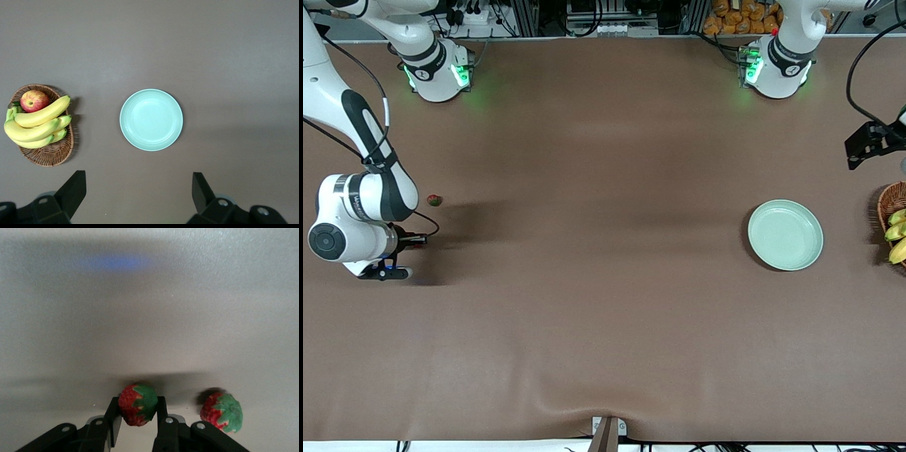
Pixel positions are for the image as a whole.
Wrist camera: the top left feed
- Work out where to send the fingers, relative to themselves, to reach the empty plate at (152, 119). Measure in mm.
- Right: 13 millimetres, up: 6 millimetres and forward: 430 millimetres.
